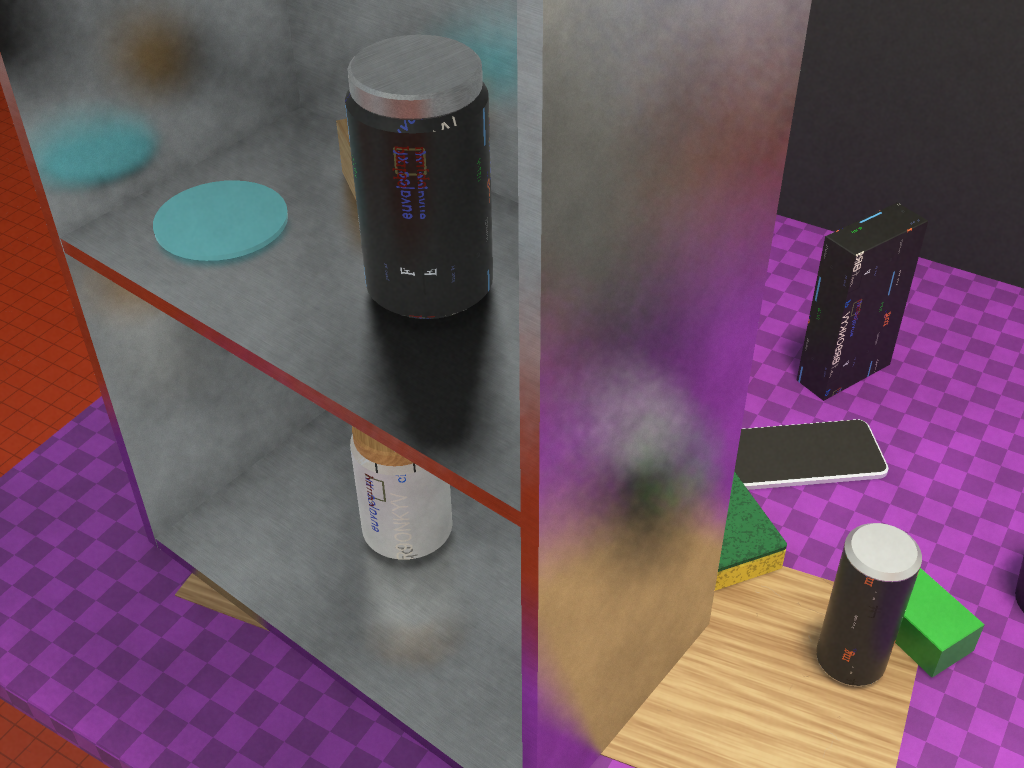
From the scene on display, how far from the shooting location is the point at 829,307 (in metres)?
1.094

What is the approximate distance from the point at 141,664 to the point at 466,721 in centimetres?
26.3

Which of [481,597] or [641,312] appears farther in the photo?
[481,597]

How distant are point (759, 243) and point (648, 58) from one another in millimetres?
217

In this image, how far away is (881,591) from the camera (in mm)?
837

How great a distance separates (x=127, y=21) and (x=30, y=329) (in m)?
2.137

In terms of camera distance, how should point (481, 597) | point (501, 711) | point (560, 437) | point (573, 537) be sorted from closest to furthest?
1. point (560, 437)
2. point (573, 537)
3. point (501, 711)
4. point (481, 597)

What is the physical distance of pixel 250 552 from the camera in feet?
3.300

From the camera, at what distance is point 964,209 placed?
4.147ft

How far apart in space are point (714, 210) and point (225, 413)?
0.538 meters

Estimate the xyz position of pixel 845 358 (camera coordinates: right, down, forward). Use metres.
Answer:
(0.313, -0.024, 1.132)

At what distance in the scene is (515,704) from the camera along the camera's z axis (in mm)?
895

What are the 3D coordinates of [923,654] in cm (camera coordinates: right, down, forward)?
(31.4, 20.6, 92.0)

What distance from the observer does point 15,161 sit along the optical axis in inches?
128.96

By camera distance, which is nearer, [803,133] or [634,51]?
[634,51]

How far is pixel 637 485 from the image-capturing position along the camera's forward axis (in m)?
0.707

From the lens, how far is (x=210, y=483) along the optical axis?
1045mm
